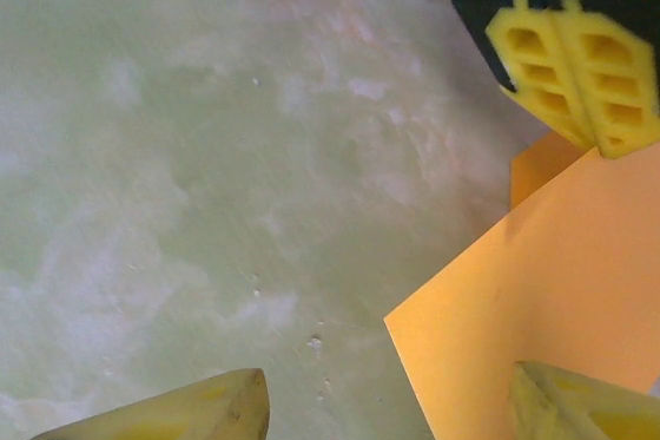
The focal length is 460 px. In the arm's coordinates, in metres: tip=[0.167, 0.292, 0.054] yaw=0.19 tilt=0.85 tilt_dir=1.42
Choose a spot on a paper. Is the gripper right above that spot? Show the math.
Paper: at (595, 277)
Where the gripper would land: (334, 387)
Gap right in the image ≈ 0.071 m
Gap up in the image ≈ 0.028 m
Image right, in the arm's axes = (cos(yaw), sin(yaw)) = (cos(0.19), sin(0.19)) = (0.982, 0.189)
Image up, in the arm's axes = (-sin(yaw), cos(yaw)) = (-0.189, 0.982)
Move = gap right · image right + gap up · image up = 0.071 · (0.982, 0.189) + 0.028 · (-0.189, 0.982) = (0.064, 0.041) m
Goal = tip + move = (0.167, 0.292) + (0.064, 0.041) = (0.231, 0.333) m
Distance to move = √(0.064² + 0.041²) = 0.076 m
Lined up (within 0.02 m)? 0.076 ≥ 0.02, so no
